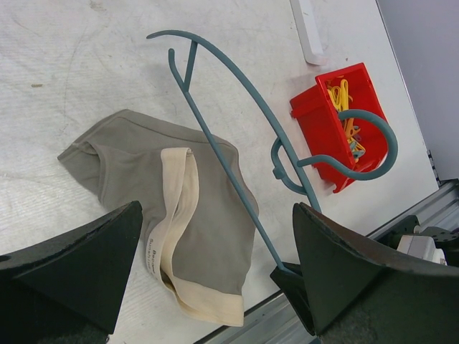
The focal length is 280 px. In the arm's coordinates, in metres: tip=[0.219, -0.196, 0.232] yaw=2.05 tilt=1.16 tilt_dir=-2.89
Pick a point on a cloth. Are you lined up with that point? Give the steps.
Cloth: at (134, 155)
Going straight down, the gripper lands at: (141, 223)
Offset right in the picture: about -0.018 m
Offset up in the picture: about 0.076 m
Picture right, in the arm's axes = (cos(yaw), sin(yaw)) = (cos(2.05), sin(2.05)) = (-0.461, 0.887)
Picture up, in the arm's axes = (-sin(yaw), cos(yaw)) = (-0.887, -0.461)
Move = offset right * picture right + offset up * picture up = -0.018 * (-0.461, 0.887) + 0.076 * (-0.887, -0.461) = (-0.059, -0.051) m
New position = tip + move = (0.219, -0.196) + (-0.059, -0.051) = (0.160, -0.247) m
Distance to move = sqrt((-0.059)^2 + (-0.051)^2) = 0.078 m
Lined up (within 0.02 m)? 0.078 >= 0.02, so no
